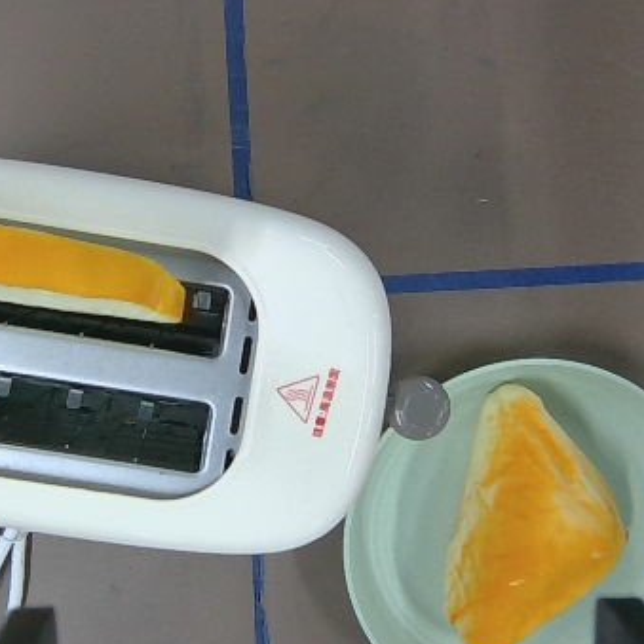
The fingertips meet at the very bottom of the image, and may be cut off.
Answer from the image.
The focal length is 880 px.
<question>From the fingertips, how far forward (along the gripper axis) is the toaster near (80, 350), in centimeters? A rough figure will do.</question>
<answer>16 cm</answer>
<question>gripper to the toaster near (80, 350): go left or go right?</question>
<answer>left</answer>
